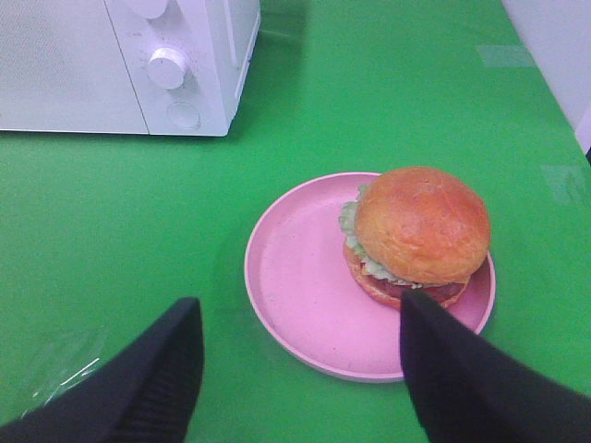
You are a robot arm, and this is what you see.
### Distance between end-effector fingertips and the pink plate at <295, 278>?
0.296 m

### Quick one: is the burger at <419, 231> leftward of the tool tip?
no

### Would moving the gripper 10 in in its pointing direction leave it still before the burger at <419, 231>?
no

